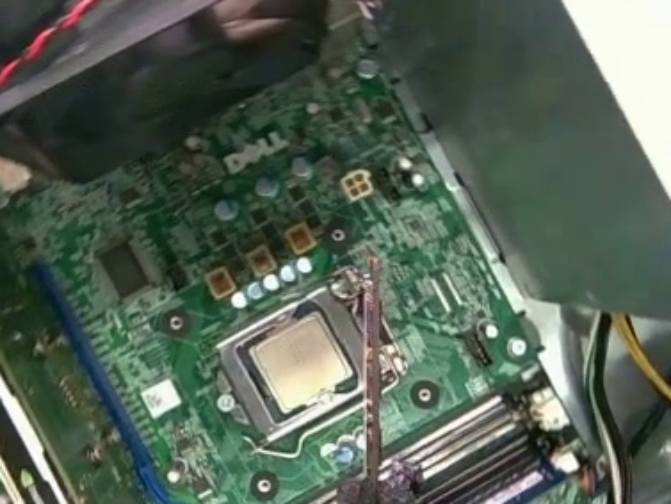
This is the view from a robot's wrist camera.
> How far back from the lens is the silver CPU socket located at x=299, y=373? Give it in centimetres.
28.6cm.
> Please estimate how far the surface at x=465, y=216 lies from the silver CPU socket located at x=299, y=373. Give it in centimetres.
9.6cm.
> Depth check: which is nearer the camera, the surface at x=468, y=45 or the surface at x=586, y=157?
The surface at x=586, y=157.
